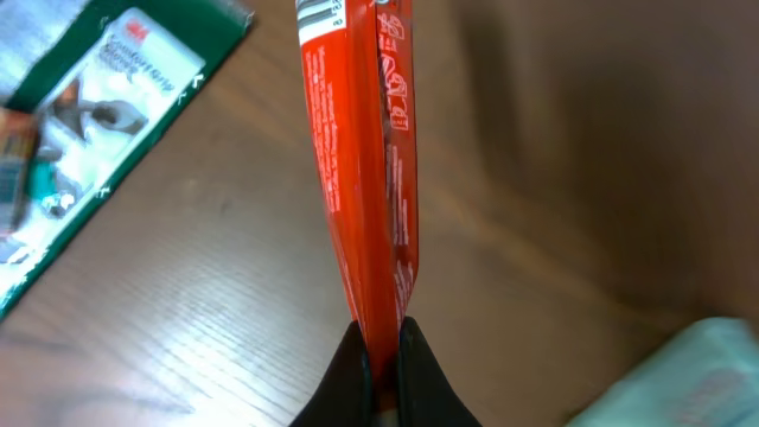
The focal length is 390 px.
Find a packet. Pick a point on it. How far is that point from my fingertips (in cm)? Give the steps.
Where the fingertips would meet: at (375, 353), depth ~ 9.5 cm
Packet: at (354, 31), depth ~ 8.7 cm
Forward = object depth - fingertip depth = 8.7 - 9.5 = -0.8 cm
Right of the fingertips ~ -0.5 cm
Down from the fingertips ~ -7.6 cm
Straight-line distance = sqrt(forward**2 + right**2 + down**2) = sqrt((-0.8)**2 + (-0.5)**2 + (-7.6)**2) = 7.7 cm
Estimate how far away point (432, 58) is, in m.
0.26
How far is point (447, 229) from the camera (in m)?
0.25
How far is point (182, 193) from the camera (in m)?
0.25
